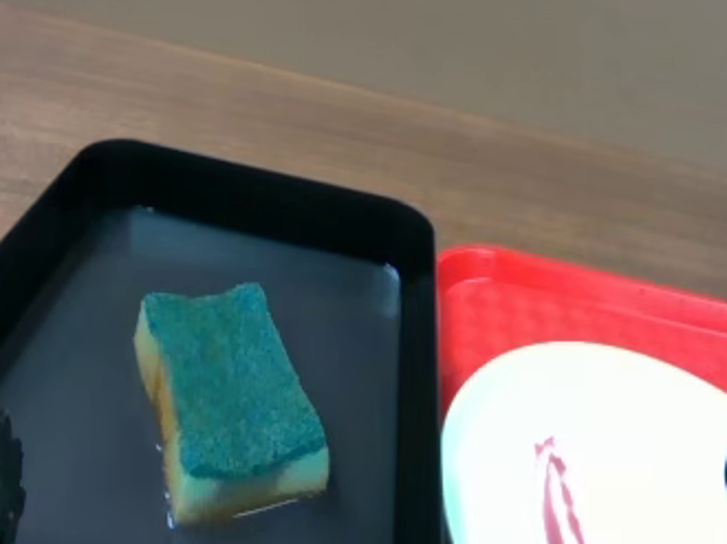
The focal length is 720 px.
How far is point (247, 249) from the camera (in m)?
0.382
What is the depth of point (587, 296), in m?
0.411
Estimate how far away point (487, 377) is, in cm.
31.6
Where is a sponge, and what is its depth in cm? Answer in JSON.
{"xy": [243, 430], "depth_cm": 25.1}
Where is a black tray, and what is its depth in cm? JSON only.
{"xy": [155, 219], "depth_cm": 38.6}
